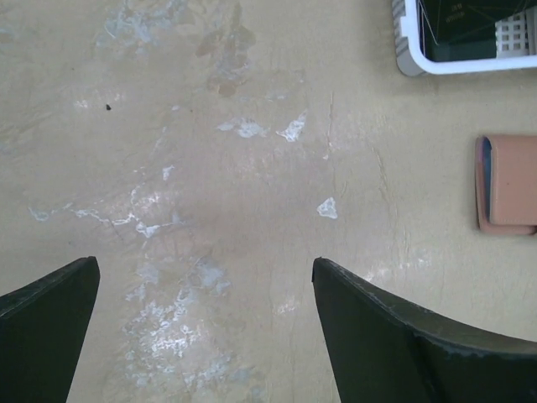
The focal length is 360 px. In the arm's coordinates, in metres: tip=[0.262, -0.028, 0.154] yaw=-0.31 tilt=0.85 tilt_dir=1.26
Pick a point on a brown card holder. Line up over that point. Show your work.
Brown card holder: pixel (524, 163)
Going straight down, the gripper lands at: (210, 235)
Gap right in the picture ≈ 0.243 m
Gap up in the picture ≈ 0.058 m
Picture right, in the arm's axes = (cos(yaw), sin(yaw)) = (cos(-0.31), sin(-0.31)) = (0.952, -0.305)
Picture up, in the arm's axes = (-sin(yaw), cos(yaw)) = (0.305, 0.952)
Move = gap right × picture right + gap up × picture up = 0.243 × (0.952, -0.305) + 0.058 × (0.305, 0.952) = (0.249, -0.019) m
New position = tip + move = (0.262, -0.028) + (0.249, -0.019) = (0.511, -0.047) m
Length of the move = √(0.249² + (-0.019)²) = 0.250 m
Lined up already (within 0.02 m)? 0.250 ≥ 0.02, so no
